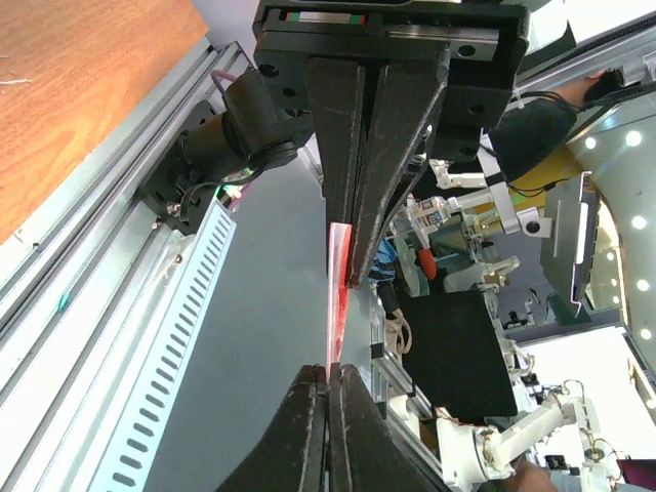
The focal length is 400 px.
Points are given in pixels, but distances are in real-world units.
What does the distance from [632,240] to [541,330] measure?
1.559 m

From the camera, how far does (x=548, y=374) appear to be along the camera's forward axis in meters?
3.062

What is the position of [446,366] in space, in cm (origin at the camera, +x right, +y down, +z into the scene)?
(41.3, 41.9, 135.7)

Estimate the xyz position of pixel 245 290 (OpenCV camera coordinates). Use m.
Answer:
(-0.091, 0.054, 0.460)

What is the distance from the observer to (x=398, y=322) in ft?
4.495

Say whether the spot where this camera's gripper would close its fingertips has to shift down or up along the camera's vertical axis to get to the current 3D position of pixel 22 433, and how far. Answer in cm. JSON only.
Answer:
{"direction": "down", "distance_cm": 7.6}

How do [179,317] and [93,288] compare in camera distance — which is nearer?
[93,288]

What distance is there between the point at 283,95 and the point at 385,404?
1.994 feet

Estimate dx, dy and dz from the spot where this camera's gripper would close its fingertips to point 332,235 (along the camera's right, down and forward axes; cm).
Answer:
(0.2, -3.6, 3.1)

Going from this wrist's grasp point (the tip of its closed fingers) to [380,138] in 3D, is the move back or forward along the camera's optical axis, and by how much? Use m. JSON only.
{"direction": "forward", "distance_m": 0.040}

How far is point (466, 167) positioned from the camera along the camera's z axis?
1.211 m

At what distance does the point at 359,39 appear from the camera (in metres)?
0.140

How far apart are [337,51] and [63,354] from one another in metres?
0.258

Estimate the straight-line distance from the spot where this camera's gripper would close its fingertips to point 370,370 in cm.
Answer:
63.6

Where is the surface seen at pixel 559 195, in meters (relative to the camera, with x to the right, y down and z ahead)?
(0.385, -0.078, 0.654)

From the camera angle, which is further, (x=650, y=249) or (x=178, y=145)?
(x=650, y=249)

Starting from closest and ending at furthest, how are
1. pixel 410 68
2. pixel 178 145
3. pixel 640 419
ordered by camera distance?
pixel 410 68 < pixel 178 145 < pixel 640 419

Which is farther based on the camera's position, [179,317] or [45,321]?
[179,317]

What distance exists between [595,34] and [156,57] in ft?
2.044

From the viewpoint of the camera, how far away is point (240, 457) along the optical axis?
0.369 meters

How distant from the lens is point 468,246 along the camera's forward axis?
3.463m

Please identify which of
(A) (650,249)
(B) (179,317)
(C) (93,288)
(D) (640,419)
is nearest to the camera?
(C) (93,288)

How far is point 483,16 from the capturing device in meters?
0.136

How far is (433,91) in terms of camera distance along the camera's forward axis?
0.437ft

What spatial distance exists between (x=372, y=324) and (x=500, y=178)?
1.170 ft

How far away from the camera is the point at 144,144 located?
40.0 centimetres

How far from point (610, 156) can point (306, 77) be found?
16.075 ft
